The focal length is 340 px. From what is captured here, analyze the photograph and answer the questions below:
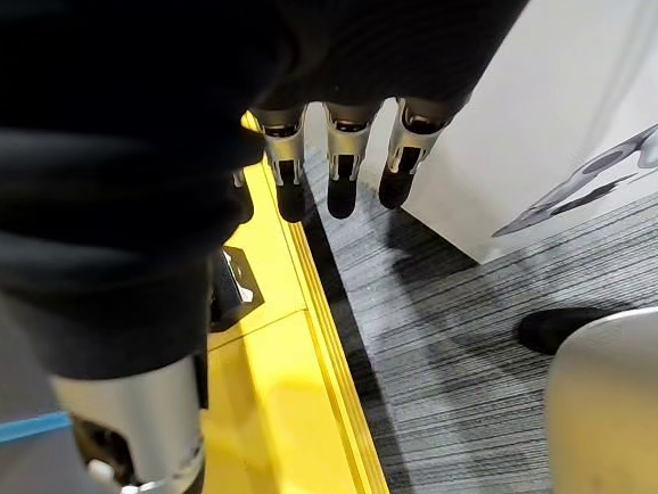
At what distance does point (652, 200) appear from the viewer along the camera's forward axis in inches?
17.58

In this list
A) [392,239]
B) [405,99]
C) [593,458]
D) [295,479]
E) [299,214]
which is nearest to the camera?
[593,458]

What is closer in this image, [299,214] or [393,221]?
[299,214]

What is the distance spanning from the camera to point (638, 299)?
44.0cm

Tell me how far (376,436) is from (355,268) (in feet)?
1.019

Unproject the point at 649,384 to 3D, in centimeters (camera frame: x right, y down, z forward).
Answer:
(6.1, 2.6, 6.4)

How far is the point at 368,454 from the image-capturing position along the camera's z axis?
1.408 feet

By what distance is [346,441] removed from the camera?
16.24 inches

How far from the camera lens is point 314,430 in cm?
42.0

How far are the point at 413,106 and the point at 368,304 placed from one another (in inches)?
22.09

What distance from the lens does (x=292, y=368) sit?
44.8cm

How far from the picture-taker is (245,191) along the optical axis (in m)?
0.114

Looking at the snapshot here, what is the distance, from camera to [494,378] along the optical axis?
0.516 metres

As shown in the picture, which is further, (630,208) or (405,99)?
(630,208)

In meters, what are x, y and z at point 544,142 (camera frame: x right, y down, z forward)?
(0.122, -0.059, 0.201)

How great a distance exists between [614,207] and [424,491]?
1.684 feet

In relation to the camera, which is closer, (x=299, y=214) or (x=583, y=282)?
(x=299, y=214)

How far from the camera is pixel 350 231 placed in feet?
2.185

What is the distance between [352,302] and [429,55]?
0.604 m

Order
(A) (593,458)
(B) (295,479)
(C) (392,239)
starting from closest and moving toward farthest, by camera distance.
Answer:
(A) (593,458) → (B) (295,479) → (C) (392,239)

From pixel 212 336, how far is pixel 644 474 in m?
0.532

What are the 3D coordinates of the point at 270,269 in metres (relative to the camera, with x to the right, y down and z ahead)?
(-0.087, 0.033, 0.491)

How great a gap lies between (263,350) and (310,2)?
1.548 ft
